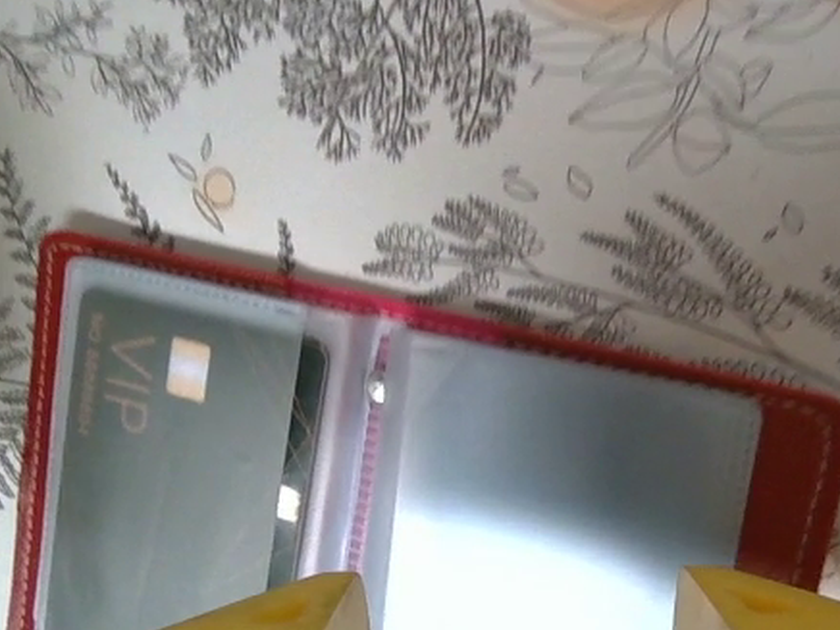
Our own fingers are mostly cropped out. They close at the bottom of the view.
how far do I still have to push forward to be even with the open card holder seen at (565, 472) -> 3.8 cm
